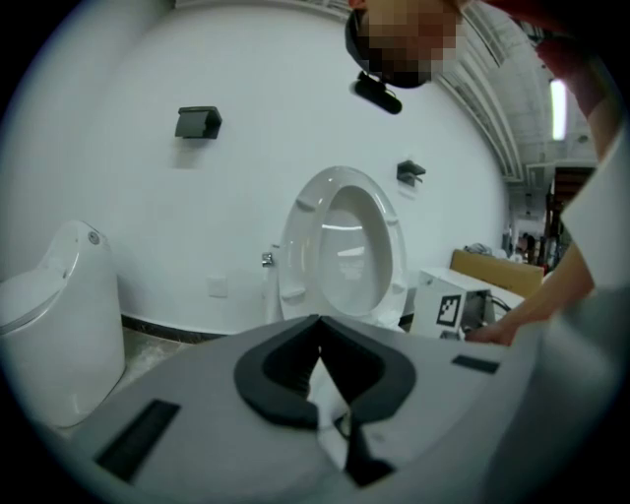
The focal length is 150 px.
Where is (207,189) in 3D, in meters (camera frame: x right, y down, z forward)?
(-0.453, -0.249, 0.517)

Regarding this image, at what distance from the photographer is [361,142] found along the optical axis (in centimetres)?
67.1

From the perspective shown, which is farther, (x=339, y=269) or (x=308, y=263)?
(x=339, y=269)

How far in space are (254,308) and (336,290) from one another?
0.490 m

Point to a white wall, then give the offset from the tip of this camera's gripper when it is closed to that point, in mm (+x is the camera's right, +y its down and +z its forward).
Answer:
(196, 217), offset (-512, -188, 412)

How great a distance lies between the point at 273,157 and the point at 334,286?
584 mm

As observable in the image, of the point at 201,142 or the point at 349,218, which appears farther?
the point at 201,142

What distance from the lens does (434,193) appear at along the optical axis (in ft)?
2.954

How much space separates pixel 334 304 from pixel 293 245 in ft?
0.595

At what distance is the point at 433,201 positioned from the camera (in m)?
0.907

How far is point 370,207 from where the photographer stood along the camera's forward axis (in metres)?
0.387

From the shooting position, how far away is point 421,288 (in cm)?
76.1

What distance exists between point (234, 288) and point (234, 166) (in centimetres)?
54.0

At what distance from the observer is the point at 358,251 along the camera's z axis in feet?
1.321

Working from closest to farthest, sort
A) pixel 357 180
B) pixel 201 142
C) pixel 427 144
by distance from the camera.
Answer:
1. pixel 357 180
2. pixel 201 142
3. pixel 427 144

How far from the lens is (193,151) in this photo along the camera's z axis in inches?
18.19

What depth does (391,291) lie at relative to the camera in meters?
0.369

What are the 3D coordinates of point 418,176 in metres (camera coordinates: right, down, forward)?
(0.706, -0.492, 0.831)

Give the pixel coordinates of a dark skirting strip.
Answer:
[166,331]
